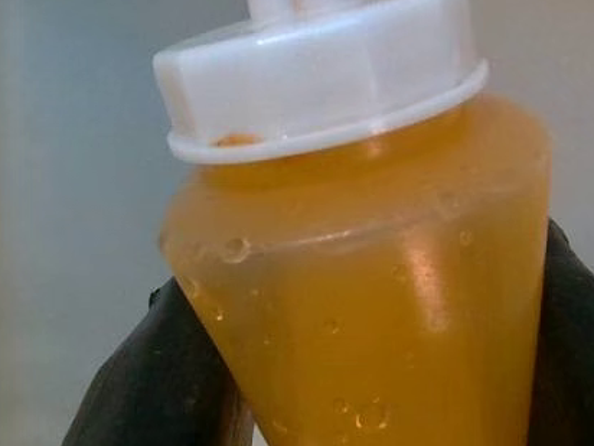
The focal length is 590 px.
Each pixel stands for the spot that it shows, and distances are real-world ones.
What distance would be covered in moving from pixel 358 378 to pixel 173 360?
0.019m

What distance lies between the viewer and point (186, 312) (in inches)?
2.57

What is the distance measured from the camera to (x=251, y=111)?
0.062 metres

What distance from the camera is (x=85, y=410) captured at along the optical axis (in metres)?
0.063

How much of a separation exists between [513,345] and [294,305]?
24mm

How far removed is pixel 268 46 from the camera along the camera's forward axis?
0.062 m

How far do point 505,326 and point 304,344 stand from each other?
2.1 centimetres

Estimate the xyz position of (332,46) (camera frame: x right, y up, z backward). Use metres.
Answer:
(0.004, 0.018, -0.060)

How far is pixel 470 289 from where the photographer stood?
57mm

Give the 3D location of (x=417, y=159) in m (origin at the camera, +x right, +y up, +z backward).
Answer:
(0.012, 0.006, -0.059)

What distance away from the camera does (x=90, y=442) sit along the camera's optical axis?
2.32 inches

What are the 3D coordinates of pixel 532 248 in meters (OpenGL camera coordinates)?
(0.025, -0.003, -0.062)

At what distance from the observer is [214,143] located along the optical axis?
6.4 centimetres

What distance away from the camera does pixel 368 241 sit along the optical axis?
0.055 m

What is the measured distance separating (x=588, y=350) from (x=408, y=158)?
27 mm

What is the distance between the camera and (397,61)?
0.061 meters

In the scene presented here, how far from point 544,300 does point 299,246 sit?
0.092 feet
